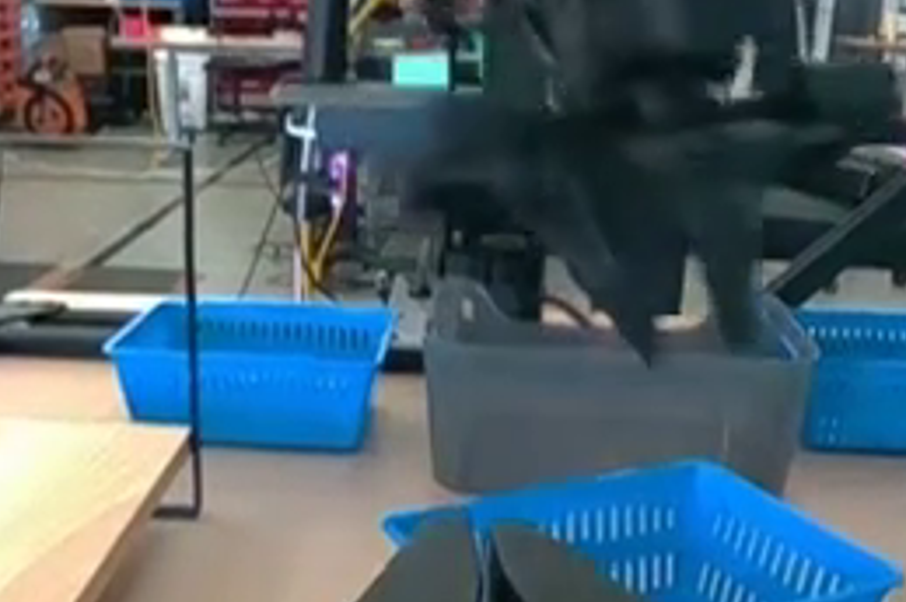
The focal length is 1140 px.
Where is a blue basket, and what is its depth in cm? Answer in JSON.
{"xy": [904, 358], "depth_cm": 68.9}
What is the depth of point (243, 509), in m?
0.531
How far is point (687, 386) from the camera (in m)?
0.573
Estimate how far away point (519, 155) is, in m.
0.389
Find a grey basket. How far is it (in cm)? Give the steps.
Pixel: (554, 407)
Opposite edges: (428, 386), (809, 386)
Apparent span = 809 - 428 = 381 px
Physical span ≈ 19.0 cm
Distance = focal length · physical span / apparent span = 1140 · 19.0 / 381 = 56.9 cm
